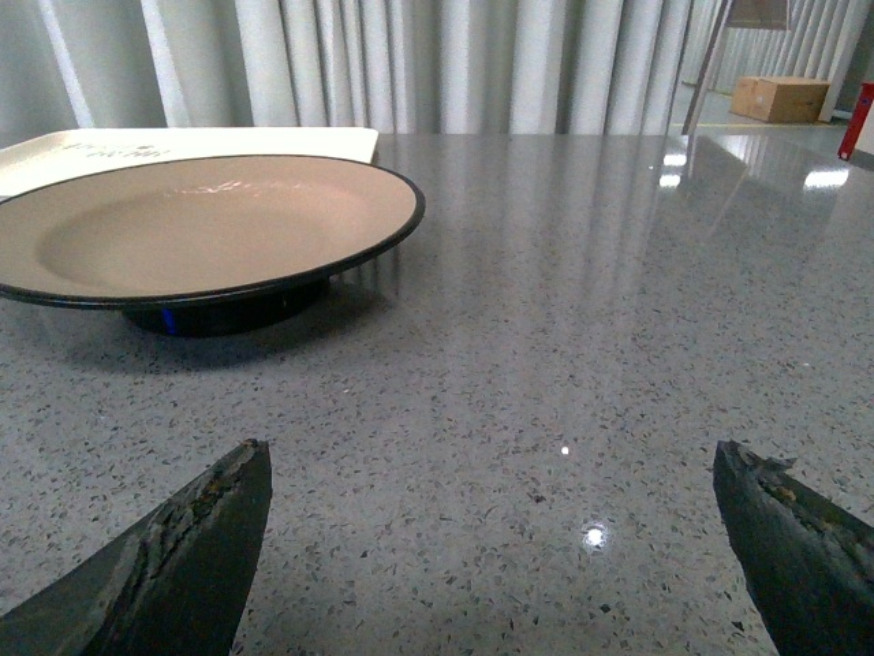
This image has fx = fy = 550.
1. Compute the distance from the fingertips to the plate at pixel (186, 233). I need it in cm. No need to be exact.
29 centimetres
